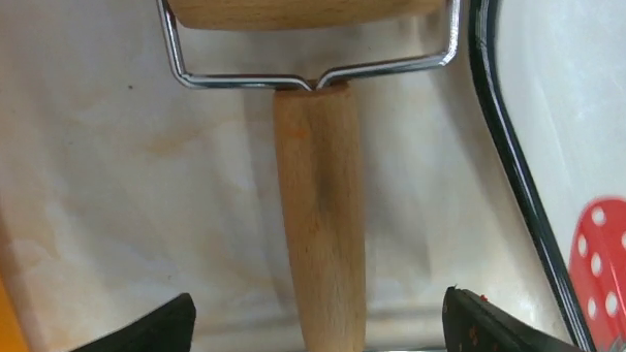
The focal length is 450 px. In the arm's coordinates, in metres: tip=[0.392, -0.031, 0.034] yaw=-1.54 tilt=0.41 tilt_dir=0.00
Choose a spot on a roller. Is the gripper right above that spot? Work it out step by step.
Roller: at (322, 254)
Going straight down, the gripper lands at: (325, 301)
Gap right in the picture ≈ -0.001 m
Gap up in the picture ≈ 0.021 m
Picture right, in the arm's axes = (cos(yaw), sin(yaw)) = (cos(-1.54), sin(-1.54)) = (0.031, -1.000)
Picture up, in the arm's axes = (-sin(yaw), cos(yaw)) = (1.000, 0.031)
Move = gap right · picture right + gap up · picture up = -0.001 · (0.031, -1.000) + 0.021 · (1.000, 0.031) = (0.021, 0.002) m
Target = tip + move = (0.392, -0.031) + (0.021, 0.002) = (0.413, -0.029) m
Distance to move = √(0.021² + 0.002²) = 0.021 m
Lined up (within 0.02 m)? 0.021 ≥ 0.02, so no
